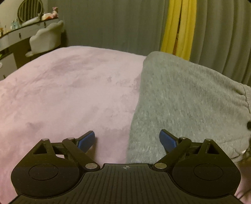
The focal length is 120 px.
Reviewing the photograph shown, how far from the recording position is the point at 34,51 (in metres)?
0.966

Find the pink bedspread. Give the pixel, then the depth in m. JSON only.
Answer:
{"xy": [65, 93], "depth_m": 0.239}

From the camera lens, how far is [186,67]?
242 mm

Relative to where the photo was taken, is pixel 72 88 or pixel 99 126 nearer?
pixel 99 126

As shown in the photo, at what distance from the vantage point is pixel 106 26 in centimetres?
102.6

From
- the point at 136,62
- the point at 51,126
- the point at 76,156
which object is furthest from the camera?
the point at 136,62

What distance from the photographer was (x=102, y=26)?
103.7 centimetres

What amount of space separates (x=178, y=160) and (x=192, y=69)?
0.244 meters

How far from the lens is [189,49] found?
0.870 meters

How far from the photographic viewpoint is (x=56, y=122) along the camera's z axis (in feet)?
0.579

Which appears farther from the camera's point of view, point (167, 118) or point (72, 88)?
point (72, 88)

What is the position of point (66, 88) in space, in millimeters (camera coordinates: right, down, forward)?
(-147, -36, 255)

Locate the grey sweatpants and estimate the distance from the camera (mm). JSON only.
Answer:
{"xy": [185, 100], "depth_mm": 173}

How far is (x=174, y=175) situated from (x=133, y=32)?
3.847 ft

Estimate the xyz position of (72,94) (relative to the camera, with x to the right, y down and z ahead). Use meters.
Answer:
(-0.121, -0.020, 0.238)

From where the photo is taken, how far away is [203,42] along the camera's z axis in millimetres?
800

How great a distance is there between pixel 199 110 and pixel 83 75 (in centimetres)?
29.0

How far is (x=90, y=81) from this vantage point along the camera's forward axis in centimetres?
28.2

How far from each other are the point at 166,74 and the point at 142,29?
952 millimetres
